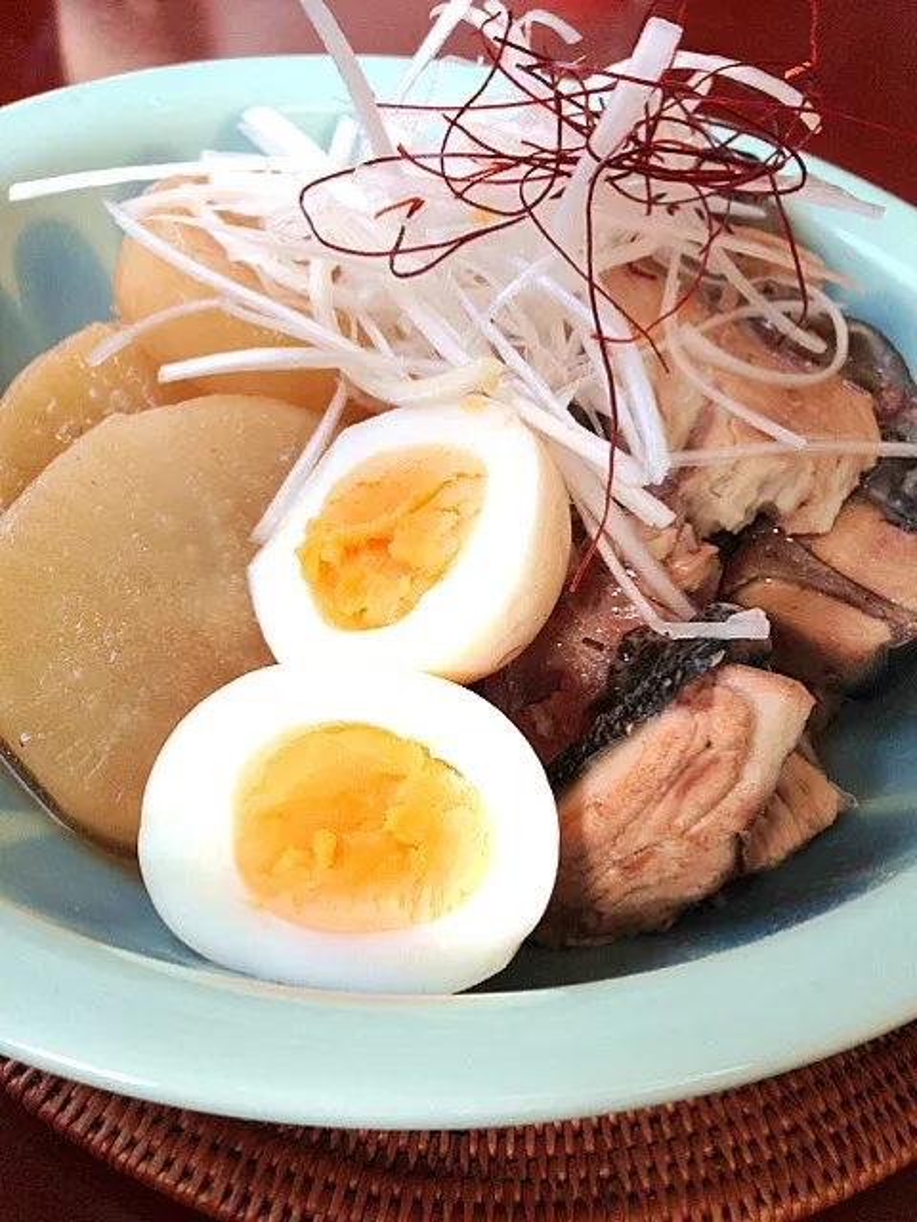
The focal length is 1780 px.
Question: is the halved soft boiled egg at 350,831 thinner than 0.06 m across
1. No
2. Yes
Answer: 2

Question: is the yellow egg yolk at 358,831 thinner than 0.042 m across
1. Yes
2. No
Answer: 1

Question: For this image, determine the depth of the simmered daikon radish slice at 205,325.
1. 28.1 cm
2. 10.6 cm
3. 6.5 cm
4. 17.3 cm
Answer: 1

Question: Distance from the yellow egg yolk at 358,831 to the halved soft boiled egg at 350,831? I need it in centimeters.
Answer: 0.1 cm

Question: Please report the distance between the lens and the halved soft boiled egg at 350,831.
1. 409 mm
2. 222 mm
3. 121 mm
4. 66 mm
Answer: 2

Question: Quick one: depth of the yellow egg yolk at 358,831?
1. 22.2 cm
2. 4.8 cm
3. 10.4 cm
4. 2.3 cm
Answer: 1

